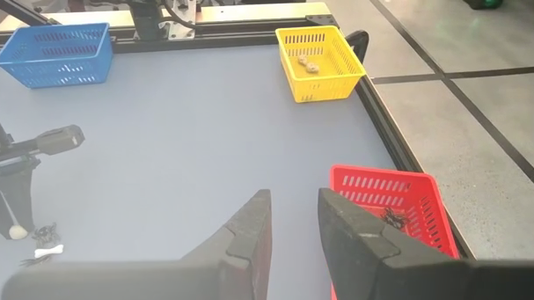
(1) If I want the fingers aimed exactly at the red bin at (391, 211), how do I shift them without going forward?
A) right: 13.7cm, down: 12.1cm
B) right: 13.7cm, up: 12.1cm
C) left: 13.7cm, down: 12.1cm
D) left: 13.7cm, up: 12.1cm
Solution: A
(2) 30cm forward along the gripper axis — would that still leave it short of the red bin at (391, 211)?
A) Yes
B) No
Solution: B
